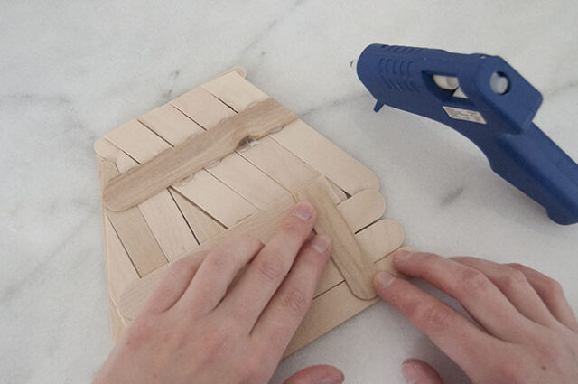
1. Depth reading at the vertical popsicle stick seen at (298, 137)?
31.6 cm
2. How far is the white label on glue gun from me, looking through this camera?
26.3 cm
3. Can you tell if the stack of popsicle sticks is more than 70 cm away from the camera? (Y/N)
N
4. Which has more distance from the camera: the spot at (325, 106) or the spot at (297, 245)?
The spot at (325, 106)
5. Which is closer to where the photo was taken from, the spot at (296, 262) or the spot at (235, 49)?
The spot at (296, 262)
